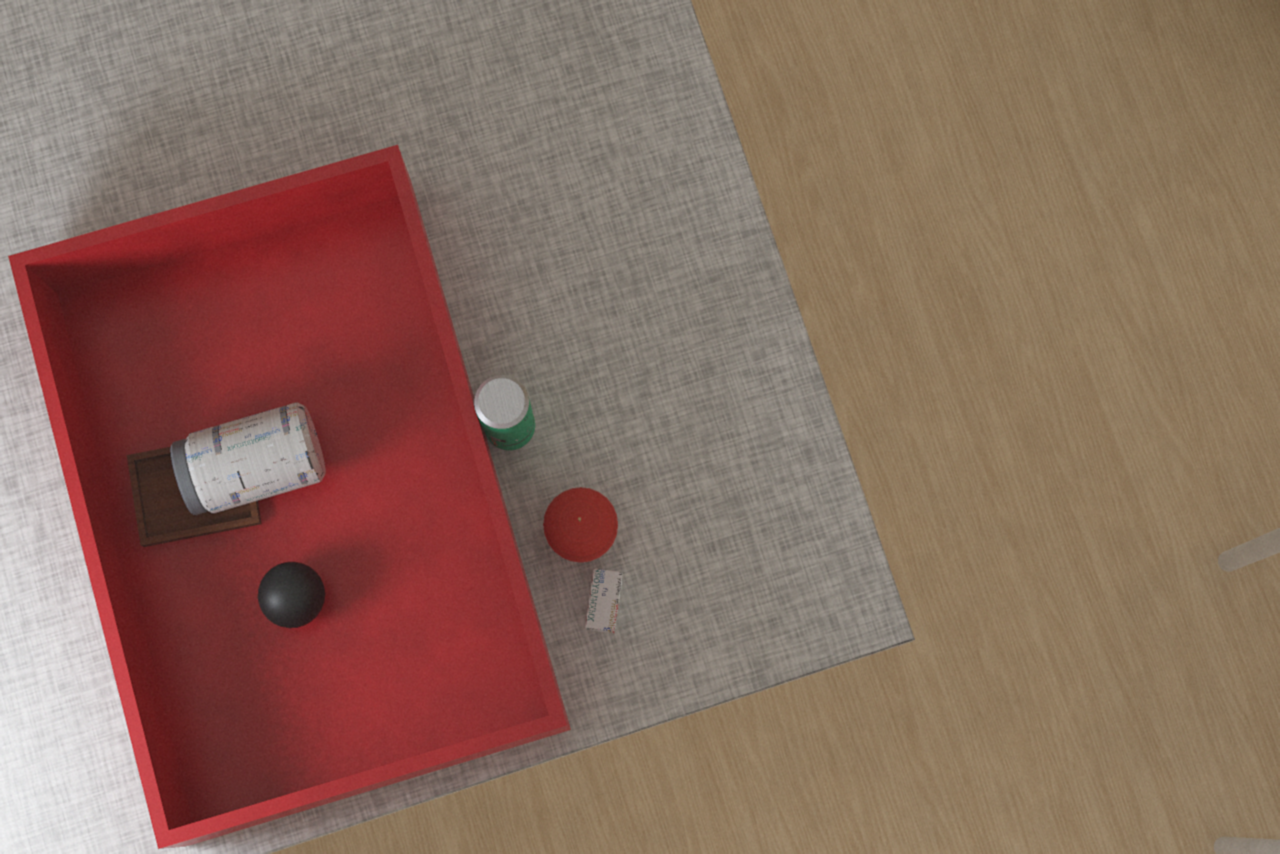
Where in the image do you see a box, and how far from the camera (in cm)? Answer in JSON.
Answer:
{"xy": [604, 600], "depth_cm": 206.6}

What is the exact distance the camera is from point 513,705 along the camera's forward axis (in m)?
2.07

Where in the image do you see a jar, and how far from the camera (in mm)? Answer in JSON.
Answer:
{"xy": [248, 459], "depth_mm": 2026}

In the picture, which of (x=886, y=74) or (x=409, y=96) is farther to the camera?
(x=886, y=74)

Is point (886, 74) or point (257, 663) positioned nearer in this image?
point (257, 663)

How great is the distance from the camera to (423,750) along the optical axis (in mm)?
2059

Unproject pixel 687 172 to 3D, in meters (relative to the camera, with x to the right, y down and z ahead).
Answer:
(0.050, -0.269, 2.171)

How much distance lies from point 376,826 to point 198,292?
0.89m

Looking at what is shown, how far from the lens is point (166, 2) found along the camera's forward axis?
2205mm

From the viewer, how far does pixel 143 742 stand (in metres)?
1.95

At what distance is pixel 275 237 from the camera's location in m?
2.15

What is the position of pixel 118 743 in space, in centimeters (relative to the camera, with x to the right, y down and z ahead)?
(-52.4, 31.8, 206.3)

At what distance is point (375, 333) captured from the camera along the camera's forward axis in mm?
2136

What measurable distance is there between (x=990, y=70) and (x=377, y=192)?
3.678ft

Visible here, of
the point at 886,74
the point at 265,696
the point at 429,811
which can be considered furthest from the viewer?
the point at 886,74

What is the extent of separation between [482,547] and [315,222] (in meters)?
0.39

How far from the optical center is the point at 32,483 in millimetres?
2111

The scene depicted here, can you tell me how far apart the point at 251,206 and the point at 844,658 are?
2.462 ft

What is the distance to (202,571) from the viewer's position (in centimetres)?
209.1
